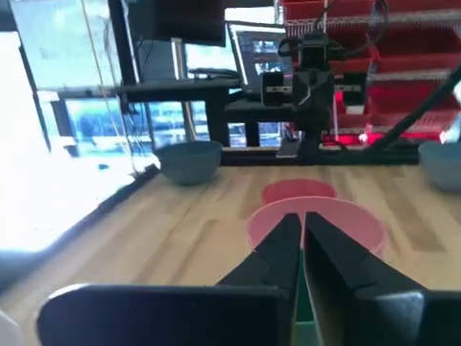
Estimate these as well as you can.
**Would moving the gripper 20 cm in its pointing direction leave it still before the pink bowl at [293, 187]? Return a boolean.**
True

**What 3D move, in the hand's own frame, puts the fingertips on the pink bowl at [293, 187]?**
3.0 cm right, 15.2 cm down, 41.5 cm forward

